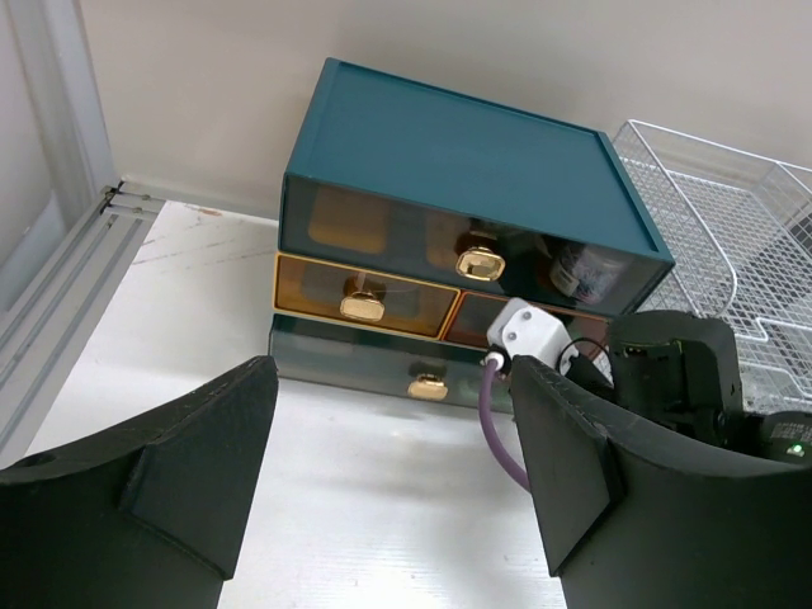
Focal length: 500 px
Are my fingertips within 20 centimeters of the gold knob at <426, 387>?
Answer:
No
